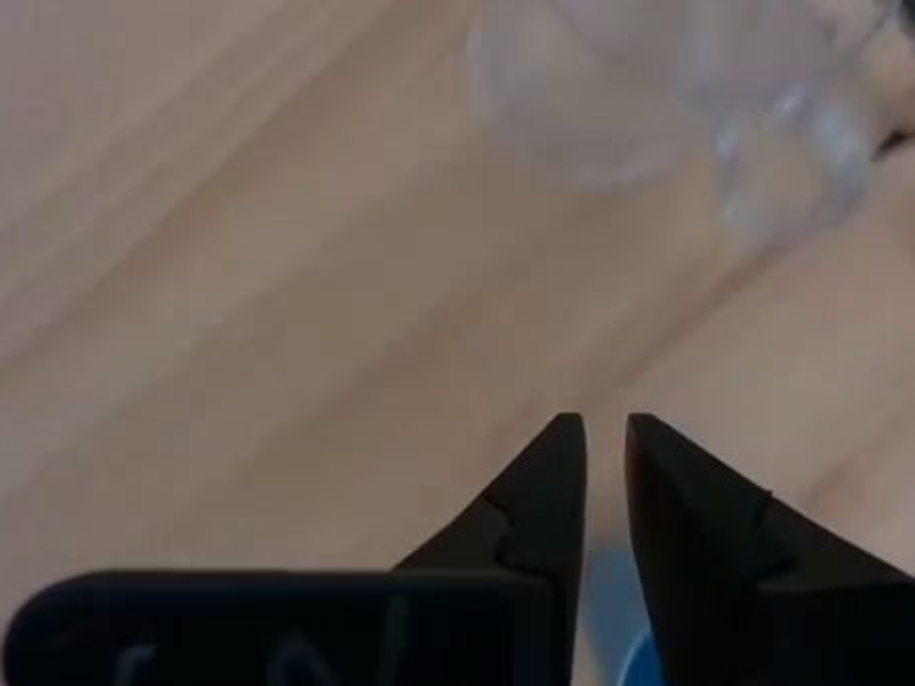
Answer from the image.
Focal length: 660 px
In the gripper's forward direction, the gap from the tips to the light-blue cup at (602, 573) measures 0.172m.
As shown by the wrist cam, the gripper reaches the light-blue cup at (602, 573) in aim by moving down.
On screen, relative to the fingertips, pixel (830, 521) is lower.
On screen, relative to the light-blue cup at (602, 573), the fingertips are higher.
